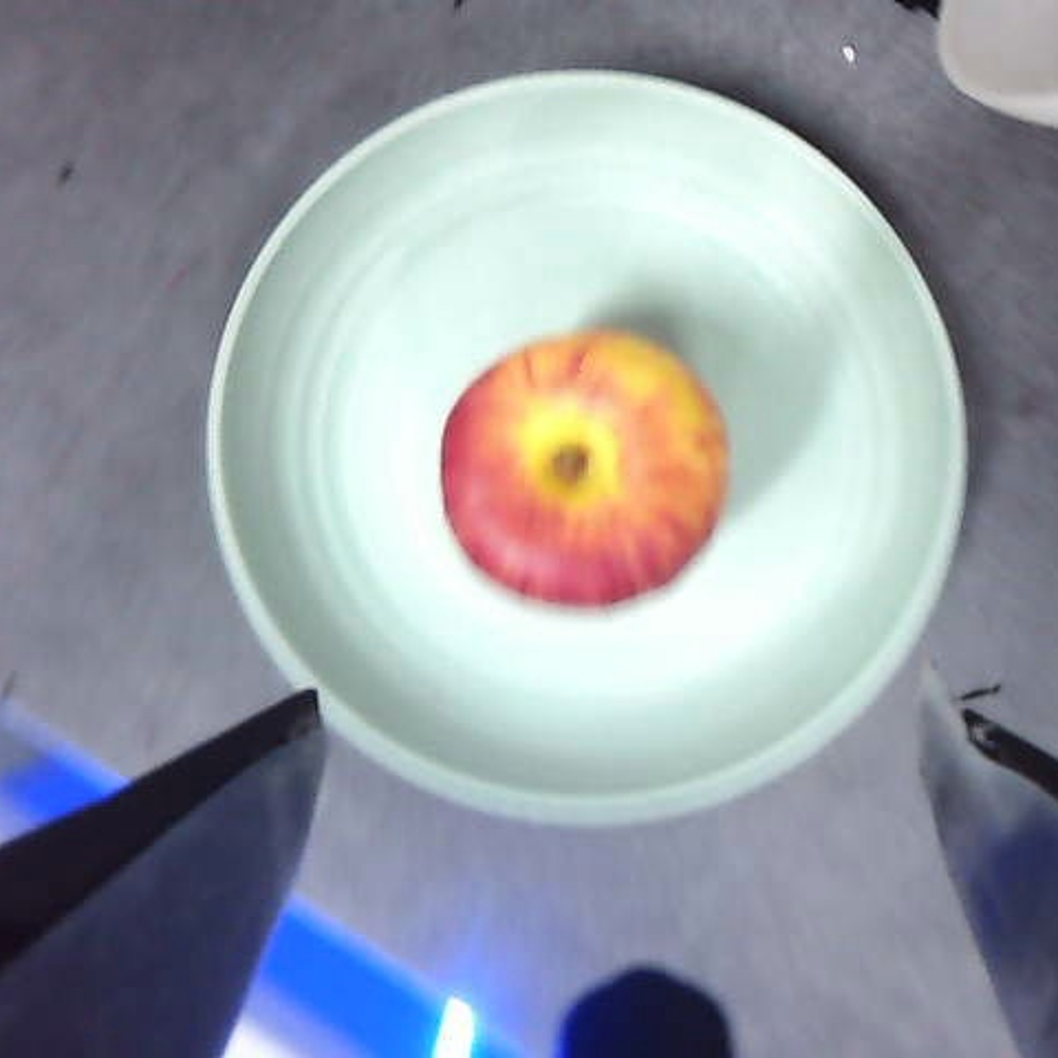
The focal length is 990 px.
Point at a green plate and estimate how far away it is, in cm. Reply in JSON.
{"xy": [547, 203], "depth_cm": 27.6}
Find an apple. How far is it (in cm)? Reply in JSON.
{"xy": [585, 446], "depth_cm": 22.1}
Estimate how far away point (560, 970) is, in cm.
31.5
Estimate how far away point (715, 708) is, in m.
0.289
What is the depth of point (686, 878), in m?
0.309
